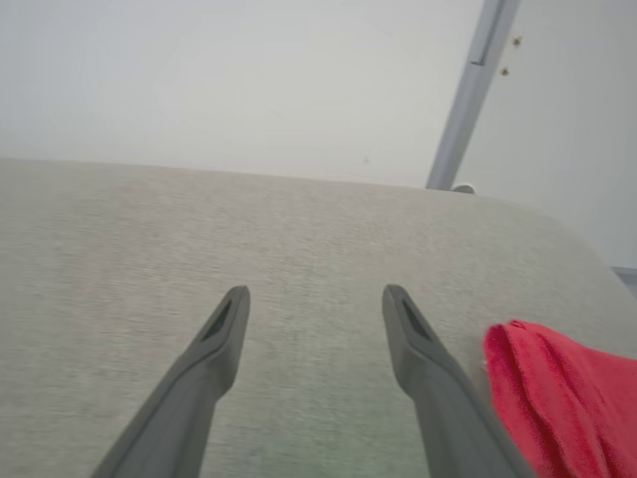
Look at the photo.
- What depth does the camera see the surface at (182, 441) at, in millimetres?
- 62 millimetres
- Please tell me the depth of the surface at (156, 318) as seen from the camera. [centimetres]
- 19.3 centimetres
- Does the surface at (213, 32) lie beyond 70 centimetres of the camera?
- No
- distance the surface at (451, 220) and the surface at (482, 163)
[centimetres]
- 30.5 centimetres
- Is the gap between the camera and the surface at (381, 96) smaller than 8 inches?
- No
